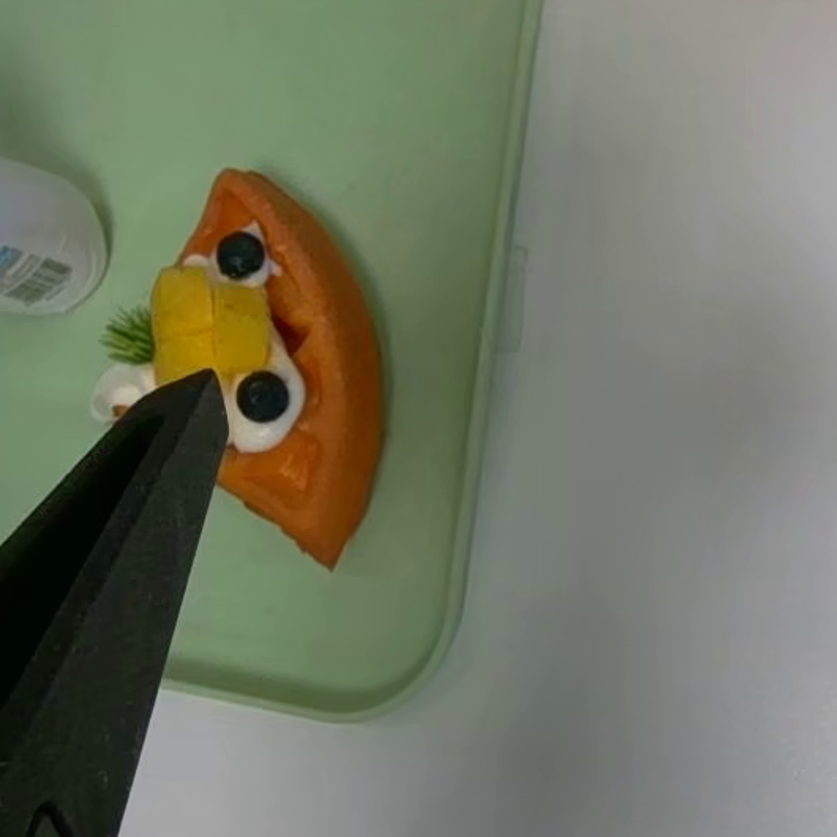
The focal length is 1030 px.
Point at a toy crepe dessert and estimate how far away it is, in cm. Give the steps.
Position in the image: (251, 316)
Endpoints: (157, 281), (381, 428)
Span in the image = √((381 - 157)² + (428 - 281)²) = 268 px
Real span ≈ 6.9 cm
Distance from the camera = focal length × real span / span in the image = 1030 × 6.9 / 268 = 26.5 cm
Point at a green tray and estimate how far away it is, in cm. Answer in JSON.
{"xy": [146, 27], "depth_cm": 34.2}
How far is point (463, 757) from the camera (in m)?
0.29
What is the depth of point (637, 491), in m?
0.28
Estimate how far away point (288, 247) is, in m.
0.27
